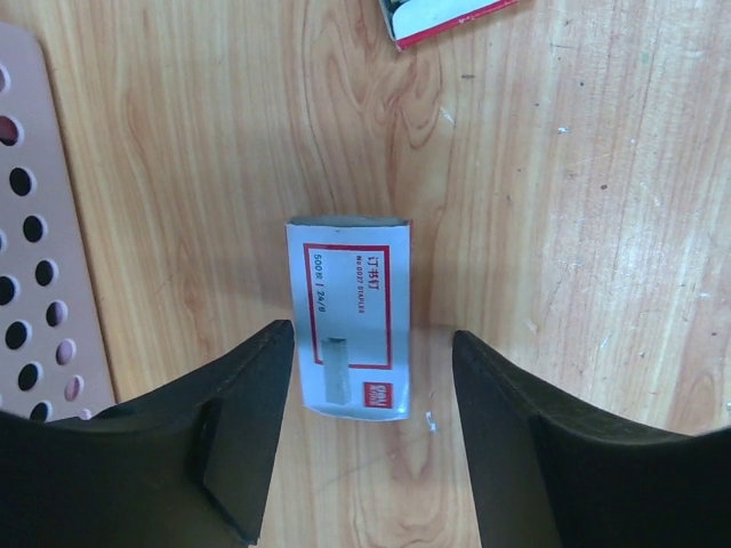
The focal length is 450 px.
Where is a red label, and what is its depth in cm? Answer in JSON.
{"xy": [377, 393], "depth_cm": 15.0}
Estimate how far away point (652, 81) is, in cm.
11.7
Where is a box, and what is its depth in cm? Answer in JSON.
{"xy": [348, 262], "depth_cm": 13.4}
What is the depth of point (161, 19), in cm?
13.4
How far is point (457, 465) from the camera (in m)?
0.171
